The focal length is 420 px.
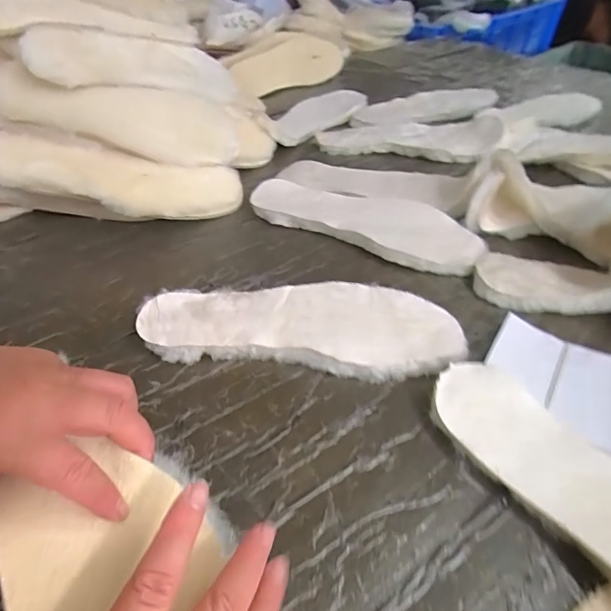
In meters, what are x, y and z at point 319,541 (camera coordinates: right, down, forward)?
(0.009, 0.142, 0.253)

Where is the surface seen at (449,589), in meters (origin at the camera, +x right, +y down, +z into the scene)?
(0.080, 0.159, 0.234)

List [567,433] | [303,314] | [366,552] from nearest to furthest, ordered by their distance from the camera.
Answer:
[366,552]
[567,433]
[303,314]

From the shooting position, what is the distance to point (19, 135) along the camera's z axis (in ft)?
1.54

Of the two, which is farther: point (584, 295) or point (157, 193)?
point (157, 193)

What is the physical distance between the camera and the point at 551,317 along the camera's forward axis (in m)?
0.39

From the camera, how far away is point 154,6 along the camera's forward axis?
1.722 feet

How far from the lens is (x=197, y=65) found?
1.864 ft

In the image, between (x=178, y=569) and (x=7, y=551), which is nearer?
(x=178, y=569)

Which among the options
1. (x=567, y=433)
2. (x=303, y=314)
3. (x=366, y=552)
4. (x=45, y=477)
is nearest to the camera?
(x=45, y=477)

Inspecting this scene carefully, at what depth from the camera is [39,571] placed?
216 mm

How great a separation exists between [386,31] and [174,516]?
1.20m

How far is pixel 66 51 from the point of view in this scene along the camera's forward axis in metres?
0.46

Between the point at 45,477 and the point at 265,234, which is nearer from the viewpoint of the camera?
the point at 45,477

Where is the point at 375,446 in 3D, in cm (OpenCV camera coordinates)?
(5.0, 10.1, 30.0)

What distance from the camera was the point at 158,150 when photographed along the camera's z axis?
1.644 ft

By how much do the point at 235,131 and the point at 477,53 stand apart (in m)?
0.78

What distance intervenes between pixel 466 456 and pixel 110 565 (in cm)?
22.3

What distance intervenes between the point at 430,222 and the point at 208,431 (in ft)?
1.05

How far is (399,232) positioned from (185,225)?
24.8cm

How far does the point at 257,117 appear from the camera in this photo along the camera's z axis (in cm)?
61.3

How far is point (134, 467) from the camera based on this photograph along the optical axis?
0.24 metres

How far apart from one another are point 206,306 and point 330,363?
0.12 meters
